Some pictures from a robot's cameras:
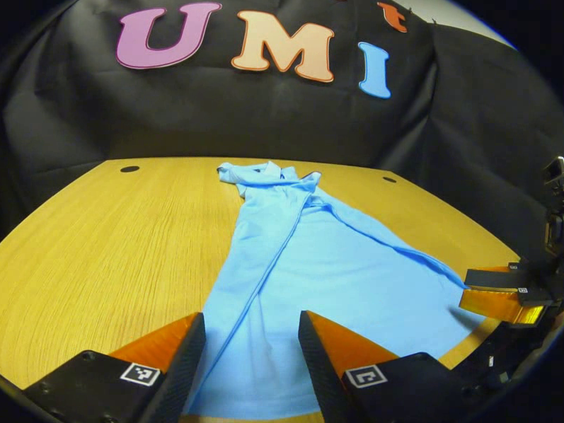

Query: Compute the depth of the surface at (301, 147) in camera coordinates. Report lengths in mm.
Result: About 722 mm.
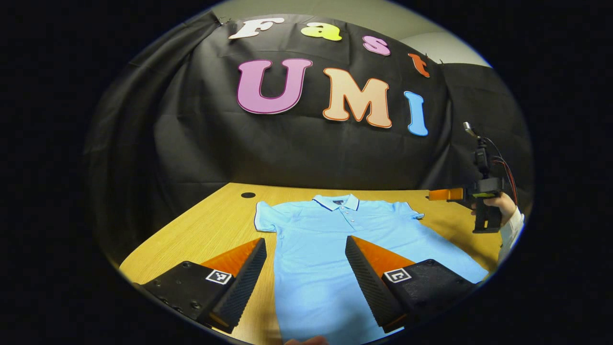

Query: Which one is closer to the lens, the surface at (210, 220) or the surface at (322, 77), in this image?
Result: The surface at (210, 220).
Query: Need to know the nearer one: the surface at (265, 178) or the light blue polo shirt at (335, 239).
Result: The light blue polo shirt at (335, 239).
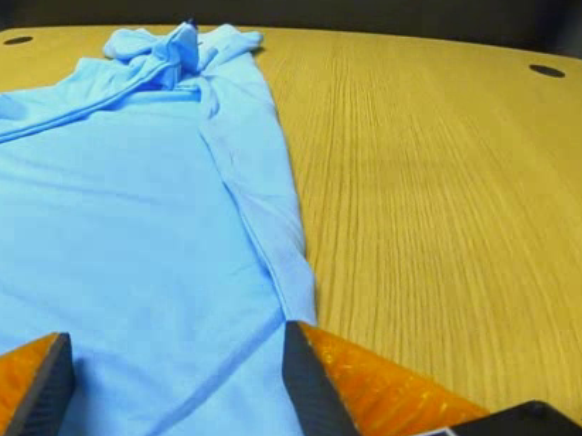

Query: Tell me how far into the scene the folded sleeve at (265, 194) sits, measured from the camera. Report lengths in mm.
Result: About 240 mm.
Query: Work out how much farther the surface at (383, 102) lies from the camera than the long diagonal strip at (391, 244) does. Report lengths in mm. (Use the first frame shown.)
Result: About 391 mm.
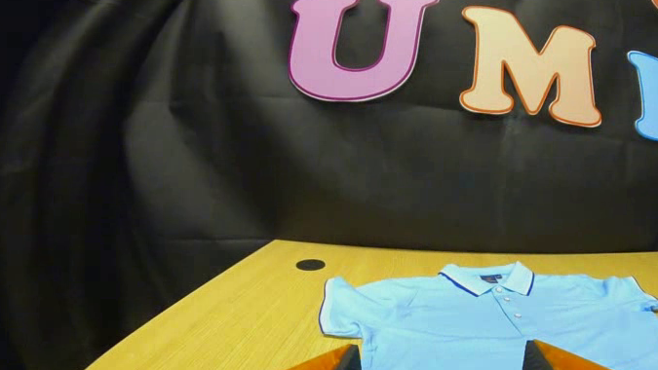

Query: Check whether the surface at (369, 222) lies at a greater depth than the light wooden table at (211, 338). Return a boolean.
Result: True
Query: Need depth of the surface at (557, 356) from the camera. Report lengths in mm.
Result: About 87 mm.
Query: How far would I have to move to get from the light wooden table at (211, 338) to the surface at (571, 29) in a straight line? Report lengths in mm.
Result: About 893 mm.
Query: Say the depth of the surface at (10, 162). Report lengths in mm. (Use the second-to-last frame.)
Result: About 252 mm.
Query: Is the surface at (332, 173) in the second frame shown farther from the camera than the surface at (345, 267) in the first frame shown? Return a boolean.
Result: True
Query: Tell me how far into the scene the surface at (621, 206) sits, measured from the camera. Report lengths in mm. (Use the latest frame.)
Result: About 458 mm.
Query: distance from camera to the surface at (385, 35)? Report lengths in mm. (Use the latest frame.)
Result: About 572 mm.
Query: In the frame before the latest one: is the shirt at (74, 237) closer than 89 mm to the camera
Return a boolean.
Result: False
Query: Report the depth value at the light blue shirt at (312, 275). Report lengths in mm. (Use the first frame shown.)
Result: About 242 mm.
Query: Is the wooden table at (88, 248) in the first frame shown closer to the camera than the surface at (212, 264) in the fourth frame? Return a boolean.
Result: True
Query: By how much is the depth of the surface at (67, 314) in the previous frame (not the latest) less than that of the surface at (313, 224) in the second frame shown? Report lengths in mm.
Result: 200 mm.
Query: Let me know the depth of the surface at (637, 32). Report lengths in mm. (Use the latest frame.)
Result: About 399 mm.
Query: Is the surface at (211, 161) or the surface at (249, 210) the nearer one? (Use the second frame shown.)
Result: The surface at (249, 210).
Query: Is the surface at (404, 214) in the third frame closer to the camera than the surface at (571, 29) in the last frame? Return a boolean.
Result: True
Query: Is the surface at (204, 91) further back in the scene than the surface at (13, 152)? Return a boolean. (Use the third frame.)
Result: True
